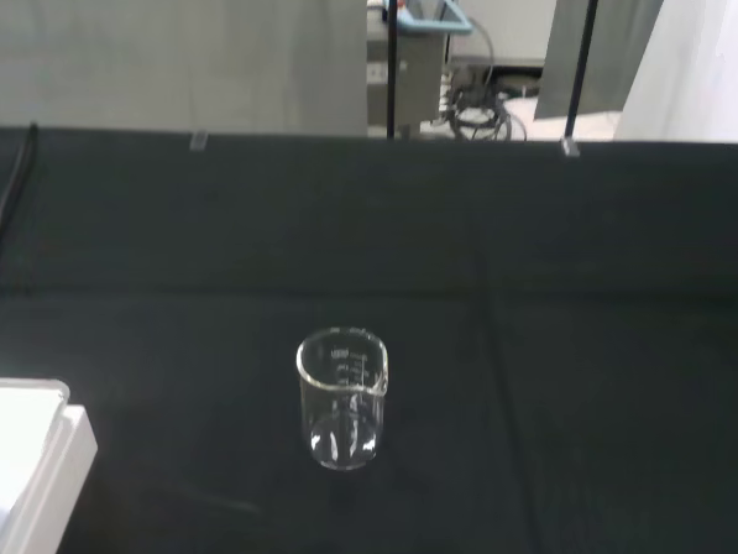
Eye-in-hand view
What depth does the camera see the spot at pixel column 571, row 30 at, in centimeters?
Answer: 229.8 centimeters, roughly.
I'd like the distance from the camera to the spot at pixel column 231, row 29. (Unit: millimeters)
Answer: 1570 millimeters or so.
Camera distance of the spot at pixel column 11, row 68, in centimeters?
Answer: The depth is 155.9 centimeters.
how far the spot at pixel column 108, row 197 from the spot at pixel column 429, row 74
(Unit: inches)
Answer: 55.7 inches
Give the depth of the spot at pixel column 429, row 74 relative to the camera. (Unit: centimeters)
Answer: I'd say 214.6 centimeters.
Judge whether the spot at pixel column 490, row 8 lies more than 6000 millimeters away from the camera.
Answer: no
